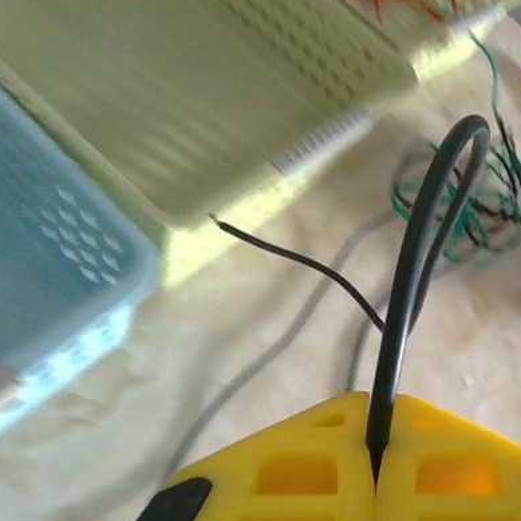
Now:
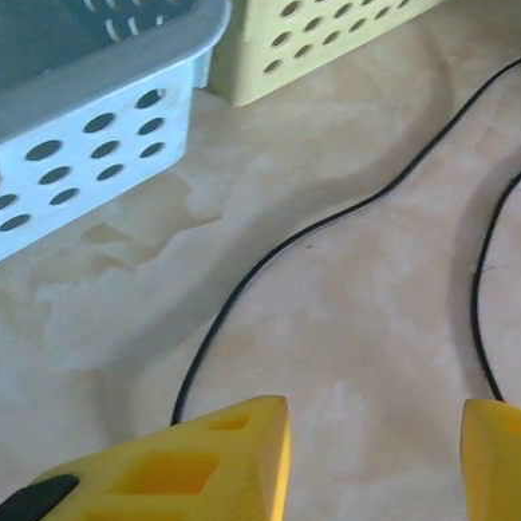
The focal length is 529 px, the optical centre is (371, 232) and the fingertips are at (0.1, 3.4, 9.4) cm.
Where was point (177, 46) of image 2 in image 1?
[125, 295]
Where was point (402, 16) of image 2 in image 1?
[281, 208]
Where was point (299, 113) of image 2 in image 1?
[210, 287]
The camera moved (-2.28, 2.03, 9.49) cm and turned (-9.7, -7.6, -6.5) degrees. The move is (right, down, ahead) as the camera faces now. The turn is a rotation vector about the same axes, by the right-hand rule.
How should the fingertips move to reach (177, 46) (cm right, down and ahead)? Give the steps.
Same point in image 1: (125, 295)
Lens distortion: small
Without the rotation = (125, 295) rotated by (9.7, 7.6, 6.5) degrees = (206, 181)
Shift in y = 181 − 46 = 135 px
Pixels from centre = 181 − 232 = -51 px
Depth = (focal length × move down − pixels from centre × move ahead) / shift = (529 × 2.03 − (-51) × 9.49) / 135 = (1073.87 − (-483.99)) / 135 = 1557.86 / 135 = 11.5 cm
Right of the camera = (x − centre x) × depth / focal length = (177 − 371) × 11.5 / 529 = -4.2 cm
Down from the camera = (y − centre y) × depth / focal length = (46 − 232) × 11.5 / 529 = -4.0 cm
From the fingertips = (right, down, depth) − fingertips = (-4.2, -4.0, 11.5) − (0.1, 3.4, 9.4) = (-4.3, -7.4, 2.1) cm
Between the fingers? no
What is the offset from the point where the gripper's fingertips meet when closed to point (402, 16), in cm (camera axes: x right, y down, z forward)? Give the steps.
Same point in image 1: (281, 208)
Lens distortion: small
Without the rotation = (281, 208) rotated by (9.7, 7.6, 6.5) degrees = (359, 111)
Shift in y = 111 − 16 = 95 px
Pixels from centre = 111 − 232 = -121 px
Depth = (focal length × move down − pixels from centre × move ahead) / shift = (529 × 2.03 − (-121) × 9.49) / 95 = (1073.87 − (-1148.29)) / 95 = 2222.16 / 95 = 23.4 cm
Right of the camera = (x − centre x) × depth / focal length = (402 − 371) × 23.4 / 529 = 1.4 cm
Down from the camera = (y − centre y) × depth / focal length = (16 − 232) × 23.4 / 529 = -9.6 cm
From the fingertips = (right, down, depth) − fingertips = (1.4, -9.6, 23.4) − (0.1, 3.4, 9.4) = (1.3, -13.0, 14.0) cm
Between the fingers? no
